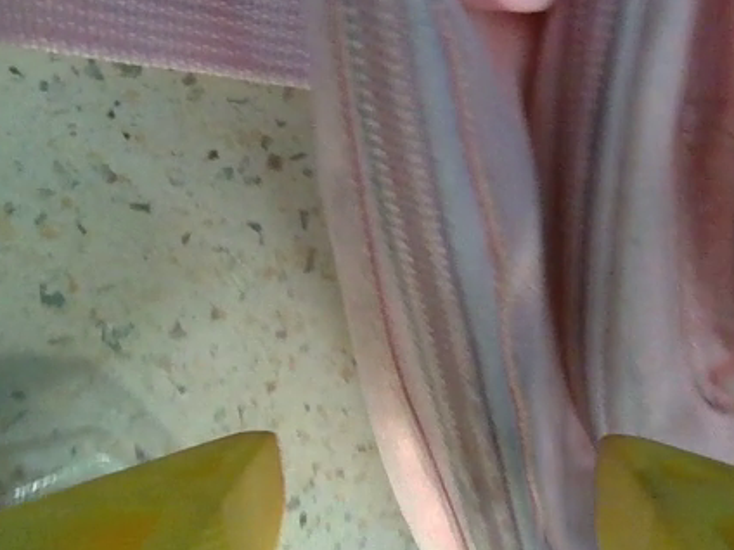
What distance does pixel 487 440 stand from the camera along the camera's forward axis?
105 millimetres

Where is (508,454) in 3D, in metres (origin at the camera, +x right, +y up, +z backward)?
(0.022, -0.028, -0.106)

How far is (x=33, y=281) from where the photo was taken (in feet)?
0.325

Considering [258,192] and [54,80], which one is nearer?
[54,80]

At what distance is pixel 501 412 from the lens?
0.103 m

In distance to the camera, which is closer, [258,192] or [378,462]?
[258,192]

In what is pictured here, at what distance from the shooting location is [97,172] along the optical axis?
0.100m

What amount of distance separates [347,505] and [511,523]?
5.3 cm

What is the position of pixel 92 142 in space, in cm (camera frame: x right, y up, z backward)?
(-3.9, 1.9, -9.8)

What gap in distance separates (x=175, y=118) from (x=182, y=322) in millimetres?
34

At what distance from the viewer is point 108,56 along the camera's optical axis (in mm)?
96

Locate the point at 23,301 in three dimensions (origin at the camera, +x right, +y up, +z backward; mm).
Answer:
(-48, -4, -99)

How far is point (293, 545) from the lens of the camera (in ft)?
0.487

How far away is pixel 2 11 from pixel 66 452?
0.213ft

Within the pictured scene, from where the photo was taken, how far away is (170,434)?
121 mm

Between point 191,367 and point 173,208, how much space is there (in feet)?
0.093

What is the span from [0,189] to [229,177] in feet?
0.109

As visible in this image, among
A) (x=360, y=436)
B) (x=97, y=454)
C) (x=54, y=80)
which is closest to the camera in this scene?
(x=54, y=80)

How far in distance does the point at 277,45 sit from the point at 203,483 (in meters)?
0.070

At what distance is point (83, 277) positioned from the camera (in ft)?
0.340

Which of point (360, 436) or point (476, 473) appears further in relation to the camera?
point (360, 436)

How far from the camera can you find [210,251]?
11.5 cm

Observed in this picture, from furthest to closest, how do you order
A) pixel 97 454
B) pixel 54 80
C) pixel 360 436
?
1. pixel 360 436
2. pixel 97 454
3. pixel 54 80
